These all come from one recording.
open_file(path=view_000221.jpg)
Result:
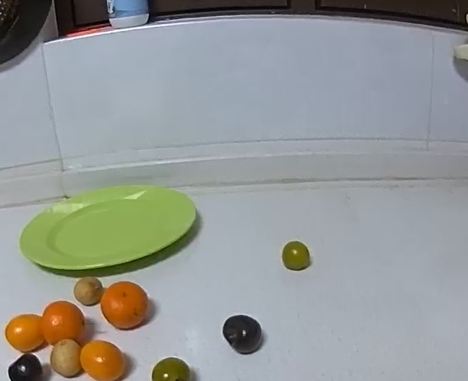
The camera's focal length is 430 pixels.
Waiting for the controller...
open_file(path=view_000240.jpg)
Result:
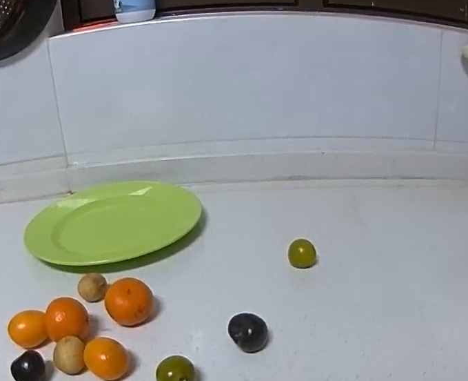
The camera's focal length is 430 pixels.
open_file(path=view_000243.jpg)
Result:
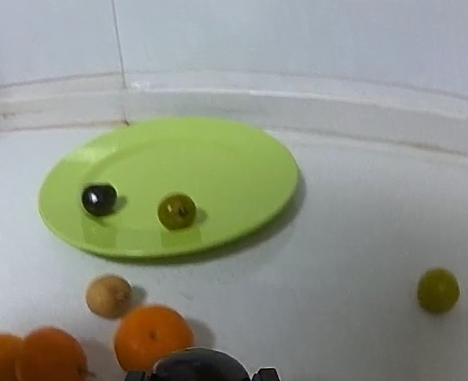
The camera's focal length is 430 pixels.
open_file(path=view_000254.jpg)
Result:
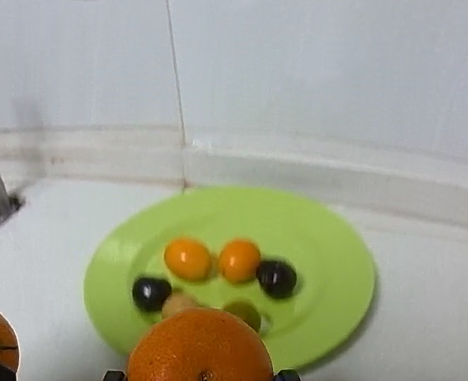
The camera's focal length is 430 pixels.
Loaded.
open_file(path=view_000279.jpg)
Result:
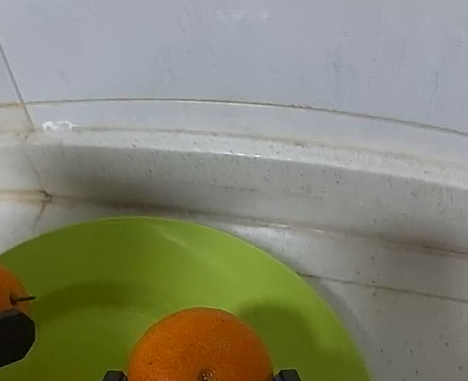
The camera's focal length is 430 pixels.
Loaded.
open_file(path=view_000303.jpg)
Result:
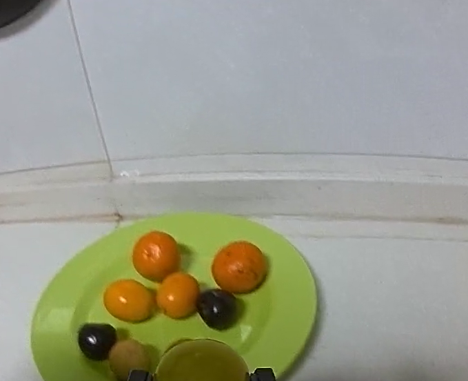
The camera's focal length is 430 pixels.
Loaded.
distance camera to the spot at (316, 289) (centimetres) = 33
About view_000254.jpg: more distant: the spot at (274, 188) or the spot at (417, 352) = spot at (274, 188)
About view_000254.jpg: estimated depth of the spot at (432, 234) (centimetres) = 37
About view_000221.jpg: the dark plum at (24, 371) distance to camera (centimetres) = 27
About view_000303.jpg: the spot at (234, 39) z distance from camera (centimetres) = 35
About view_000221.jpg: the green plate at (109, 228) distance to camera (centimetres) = 51
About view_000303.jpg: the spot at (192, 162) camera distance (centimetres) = 42
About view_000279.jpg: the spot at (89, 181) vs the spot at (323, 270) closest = spot at (323, 270)
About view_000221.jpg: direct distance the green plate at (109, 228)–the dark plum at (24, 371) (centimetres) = 26
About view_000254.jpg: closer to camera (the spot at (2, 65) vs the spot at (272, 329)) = spot at (272, 329)
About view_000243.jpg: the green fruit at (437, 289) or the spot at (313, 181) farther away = spot at (313, 181)
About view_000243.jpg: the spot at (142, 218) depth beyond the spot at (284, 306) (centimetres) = 7
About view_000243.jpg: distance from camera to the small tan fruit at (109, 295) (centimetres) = 23
